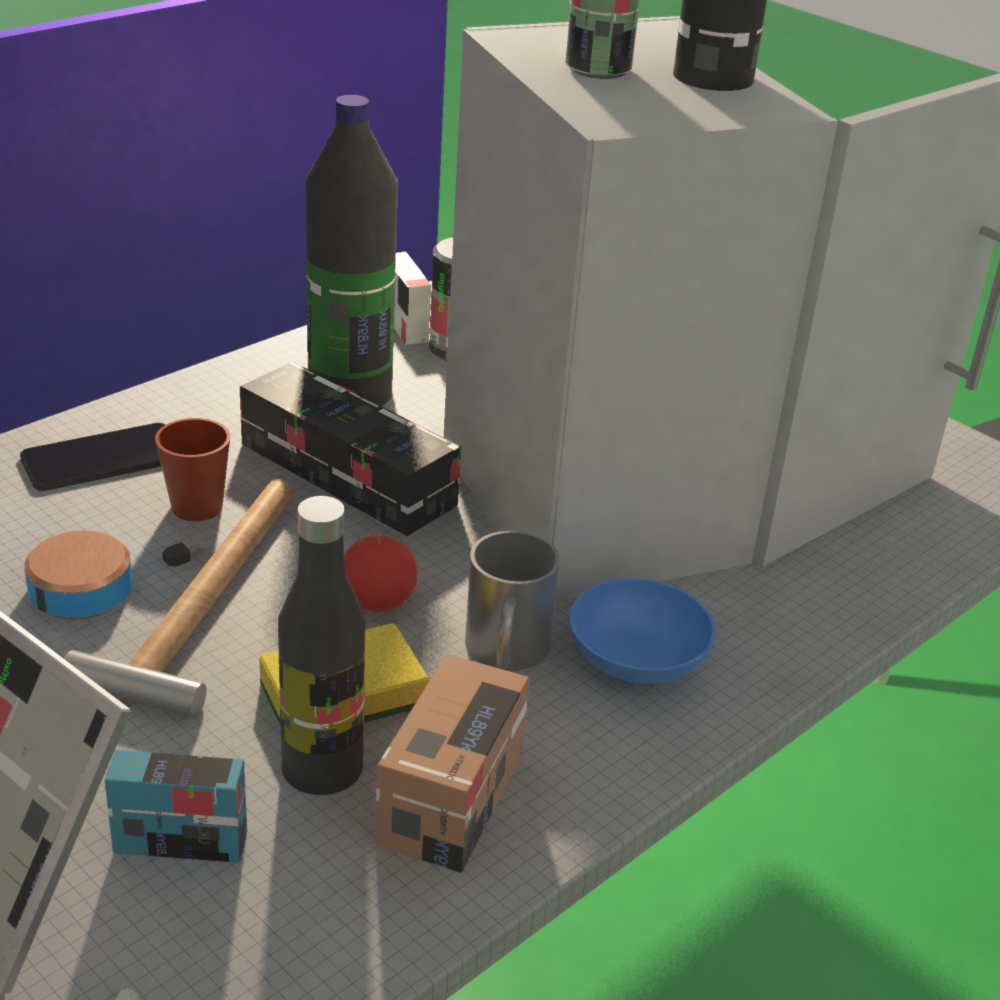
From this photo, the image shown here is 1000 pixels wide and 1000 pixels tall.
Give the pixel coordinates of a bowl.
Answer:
(642, 630)

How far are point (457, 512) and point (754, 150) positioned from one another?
0.453 m

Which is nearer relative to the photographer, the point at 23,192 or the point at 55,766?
the point at 55,766

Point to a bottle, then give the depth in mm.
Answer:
(321, 659), 1015 mm

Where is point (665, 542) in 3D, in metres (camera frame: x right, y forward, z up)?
(0.144, 1.302, -0.037)

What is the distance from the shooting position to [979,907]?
84.07 inches

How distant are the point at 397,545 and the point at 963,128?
0.576 m

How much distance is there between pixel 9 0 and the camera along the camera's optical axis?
5.334 m

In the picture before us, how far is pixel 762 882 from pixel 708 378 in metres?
1.152

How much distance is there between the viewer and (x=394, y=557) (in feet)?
4.054

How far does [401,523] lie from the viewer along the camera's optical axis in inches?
53.31

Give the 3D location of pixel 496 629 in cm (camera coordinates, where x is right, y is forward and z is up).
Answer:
(-0.3, 119.2, -10.3)

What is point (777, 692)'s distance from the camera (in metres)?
1.212

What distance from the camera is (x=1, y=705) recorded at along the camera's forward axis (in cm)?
94.7

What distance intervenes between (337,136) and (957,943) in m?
1.410

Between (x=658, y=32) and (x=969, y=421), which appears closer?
(x=658, y=32)

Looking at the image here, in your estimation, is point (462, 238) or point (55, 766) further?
point (462, 238)

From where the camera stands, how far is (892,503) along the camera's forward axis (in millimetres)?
1454

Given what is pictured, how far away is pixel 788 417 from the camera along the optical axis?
1.266 metres
